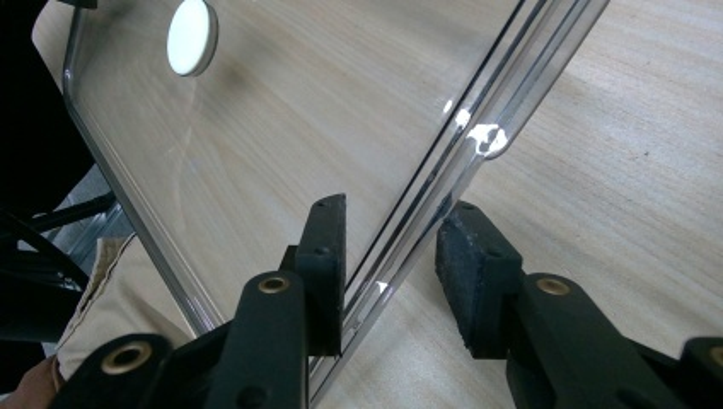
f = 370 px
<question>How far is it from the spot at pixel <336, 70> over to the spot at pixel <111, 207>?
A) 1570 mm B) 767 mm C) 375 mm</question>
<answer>A</answer>
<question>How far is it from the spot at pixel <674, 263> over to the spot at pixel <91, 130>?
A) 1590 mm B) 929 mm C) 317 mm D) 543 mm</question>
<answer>C</answer>
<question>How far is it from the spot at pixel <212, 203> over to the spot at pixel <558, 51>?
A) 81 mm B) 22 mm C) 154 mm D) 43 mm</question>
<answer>C</answer>
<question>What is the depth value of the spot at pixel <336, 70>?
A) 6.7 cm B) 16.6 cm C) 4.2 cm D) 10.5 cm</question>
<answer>B</answer>
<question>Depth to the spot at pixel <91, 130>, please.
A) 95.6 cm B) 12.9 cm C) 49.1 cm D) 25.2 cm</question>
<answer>D</answer>
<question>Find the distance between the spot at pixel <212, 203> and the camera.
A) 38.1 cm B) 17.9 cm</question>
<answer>B</answer>
